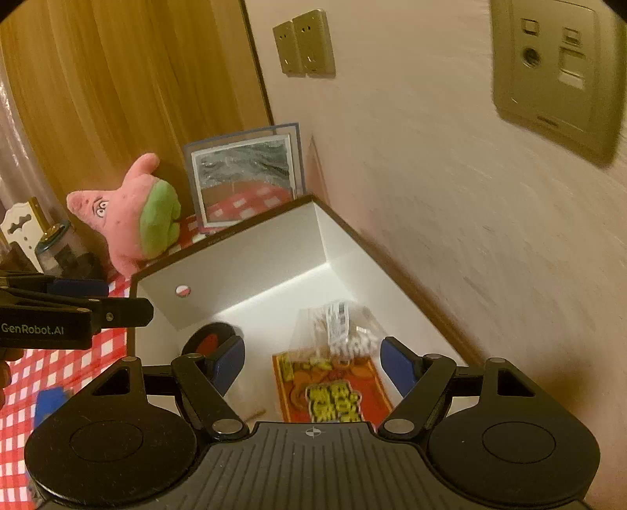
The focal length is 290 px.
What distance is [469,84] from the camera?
0.468ft

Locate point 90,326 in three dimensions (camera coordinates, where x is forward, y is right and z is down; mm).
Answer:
(114, -112, 28)

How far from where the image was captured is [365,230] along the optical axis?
0.41m

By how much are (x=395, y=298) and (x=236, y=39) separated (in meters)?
0.56

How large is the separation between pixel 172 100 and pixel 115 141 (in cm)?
14.1

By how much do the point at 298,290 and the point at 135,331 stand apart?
0.22 metres

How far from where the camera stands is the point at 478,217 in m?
0.20

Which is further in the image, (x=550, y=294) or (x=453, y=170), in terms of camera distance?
(x=453, y=170)

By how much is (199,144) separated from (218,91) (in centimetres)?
14.3

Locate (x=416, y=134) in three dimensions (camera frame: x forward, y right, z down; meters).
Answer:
(0.221, 0.089, -0.118)

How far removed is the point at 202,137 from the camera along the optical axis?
0.53 m

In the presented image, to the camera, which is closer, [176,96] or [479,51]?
[479,51]

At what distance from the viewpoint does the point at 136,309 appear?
16.0cm

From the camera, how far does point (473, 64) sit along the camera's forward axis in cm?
13.0

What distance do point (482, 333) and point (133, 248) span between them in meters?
0.55

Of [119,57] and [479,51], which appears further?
[119,57]

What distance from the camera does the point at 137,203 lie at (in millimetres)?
438

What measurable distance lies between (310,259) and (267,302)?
84 mm

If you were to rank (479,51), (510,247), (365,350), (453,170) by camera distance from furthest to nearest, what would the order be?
(365,350) → (453,170) → (510,247) → (479,51)

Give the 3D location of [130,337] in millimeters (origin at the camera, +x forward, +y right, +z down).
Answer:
(240, -178, 64)

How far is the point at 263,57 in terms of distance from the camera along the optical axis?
44.5 centimetres

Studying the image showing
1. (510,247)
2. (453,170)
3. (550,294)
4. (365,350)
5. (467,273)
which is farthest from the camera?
(365,350)

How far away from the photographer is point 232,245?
337 mm
